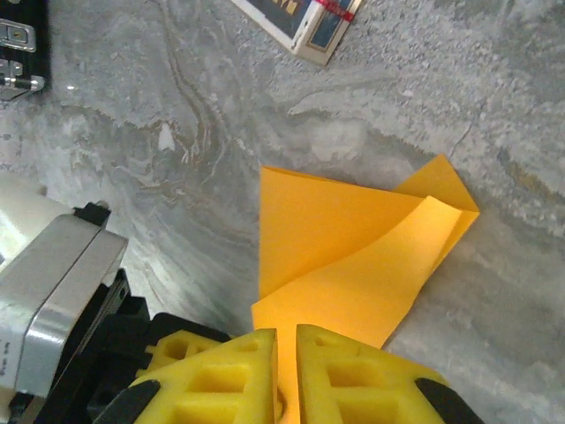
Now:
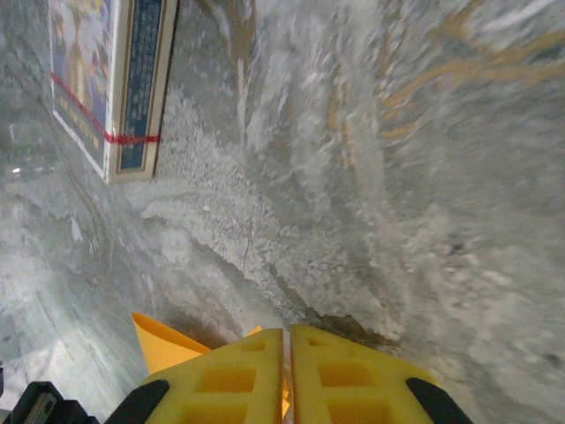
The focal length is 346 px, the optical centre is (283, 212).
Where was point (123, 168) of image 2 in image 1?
[313, 41]
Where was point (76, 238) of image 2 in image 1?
[163, 147]
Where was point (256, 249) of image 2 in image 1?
[482, 133]
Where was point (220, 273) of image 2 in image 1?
[406, 166]
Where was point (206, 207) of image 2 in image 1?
[408, 92]
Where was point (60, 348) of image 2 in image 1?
hidden
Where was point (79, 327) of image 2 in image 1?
[135, 245]
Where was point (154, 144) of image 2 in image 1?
[346, 24]
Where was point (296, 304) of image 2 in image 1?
[530, 191]
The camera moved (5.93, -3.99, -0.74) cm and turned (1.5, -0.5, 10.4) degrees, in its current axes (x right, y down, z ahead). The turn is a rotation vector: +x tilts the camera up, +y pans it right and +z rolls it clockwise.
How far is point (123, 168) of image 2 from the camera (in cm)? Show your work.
In image 1: (313, 41)
Lens distortion: small
Corrected for the turn = (313, 41) rotated by (-1.5, 0.5, -10.4) degrees = (285, 49)
Parallax in x = 285 - 123 = 162 px
Pixels from centre = 285 - 283 = 2 px
Depth = (focal length · move right - pixels from centre · move ahead) / parallax = (346 · 5.93 - 2 · (-0.74)) / 162 = (2051.78 - (-1.48)) / 162 = 2053.26 / 162 = 12.7 cm
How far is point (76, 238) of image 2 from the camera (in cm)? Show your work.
In image 1: (163, 147)
Lens distortion: small
Corrected for the turn = (163, 147) rotated by (-1.5, 0.5, -10.4) degrees = (158, 179)
Parallax in x = 158 - 76 = 82 px
Pixels from centre = 158 - 283 = -125 px
Depth = (focal length · move right - pixels from centre · move ahead) / parallax = (346 · 5.93 - (-125) · (-0.74)) / 82 = (2051.78 - 92.5) / 82 = 1959.28 / 82 = 23.9 cm
